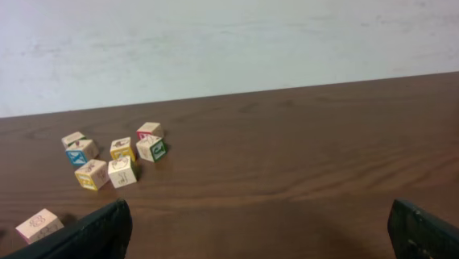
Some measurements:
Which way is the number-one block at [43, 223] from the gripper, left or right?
Left

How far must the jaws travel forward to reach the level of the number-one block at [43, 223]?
Around 14.2 centimetres

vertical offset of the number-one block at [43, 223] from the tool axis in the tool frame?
Down: 14.2 centimetres

